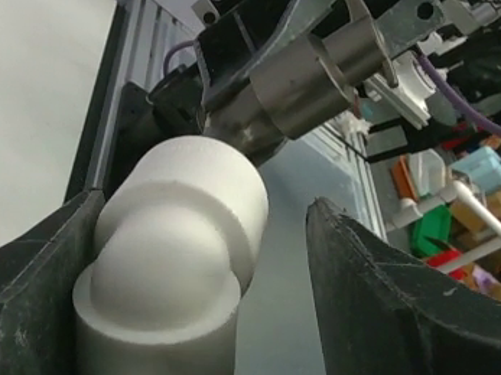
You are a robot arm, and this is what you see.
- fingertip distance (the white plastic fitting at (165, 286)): 49 mm
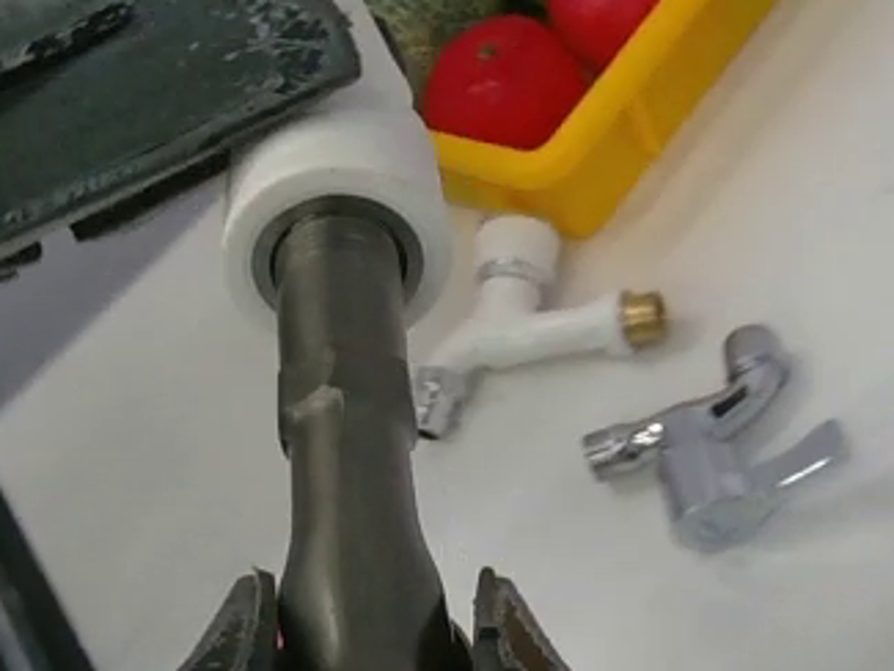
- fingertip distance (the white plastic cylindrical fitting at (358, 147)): 70 mm
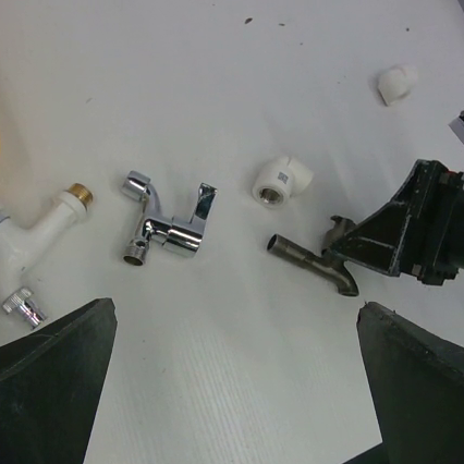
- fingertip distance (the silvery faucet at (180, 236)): 219 mm
